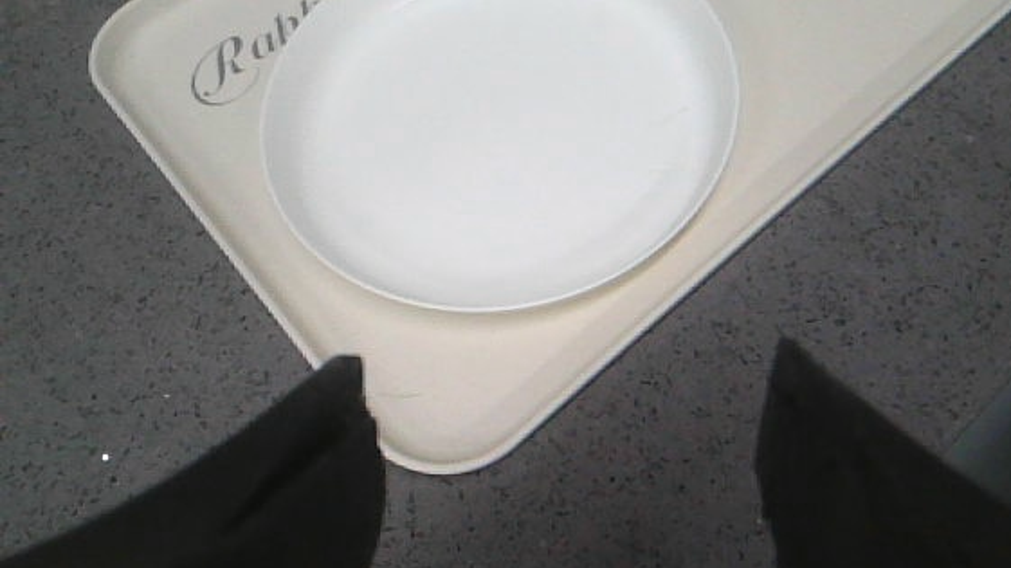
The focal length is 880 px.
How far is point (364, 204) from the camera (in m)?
0.339
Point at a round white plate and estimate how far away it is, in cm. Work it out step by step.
Location: (498, 121)
Edges: (264, 116), (736, 116)
Size in pixels = 736 - 264 = 472 px
Actual size ~ 18.2 cm
Depth = focal length * actual size / size in pixels = 880 * 18.2 / 472 = 33.9 cm
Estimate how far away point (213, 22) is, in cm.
39.5
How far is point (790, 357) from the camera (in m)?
0.112
